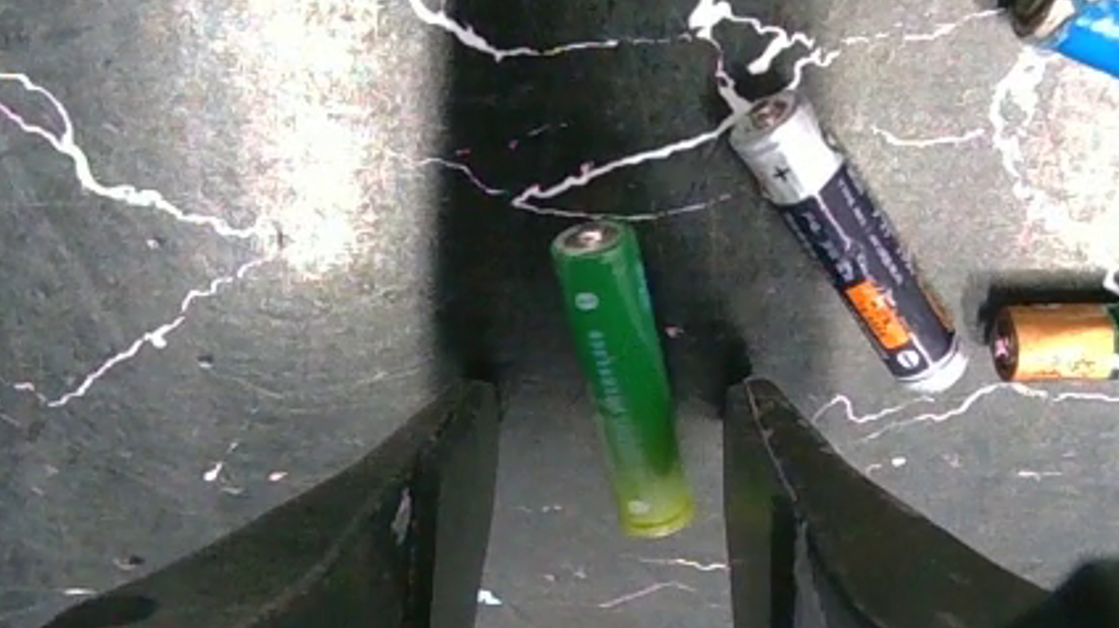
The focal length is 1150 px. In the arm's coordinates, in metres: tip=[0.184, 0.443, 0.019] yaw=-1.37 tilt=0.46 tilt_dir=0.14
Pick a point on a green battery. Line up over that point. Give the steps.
Green battery: pixel (592, 251)
Spot straight below the gripper: (601, 400)
Gap right in the image ≈ -0.001 m
Gap up in the image ≈ 0.023 m
Image right, in the arm's axes = (cos(yaw), sin(yaw)) = (cos(-1.37), sin(-1.37)) = (0.199, -0.980)
Image up, in the arm's axes = (-sin(yaw), cos(yaw)) = (0.980, 0.199)
Move = gap right × image right + gap up × image up = -0.001 × (0.199, -0.980) + 0.023 × (0.980, 0.199) = (0.022, 0.006) m
Target = tip + move = (0.184, 0.443) + (0.022, 0.006) = (0.206, 0.449) m
Length of the move = √(0.022² + 0.006²) = 0.023 m
Lined up already (within 0.02 m)? 0.023 ≥ 0.02, so no
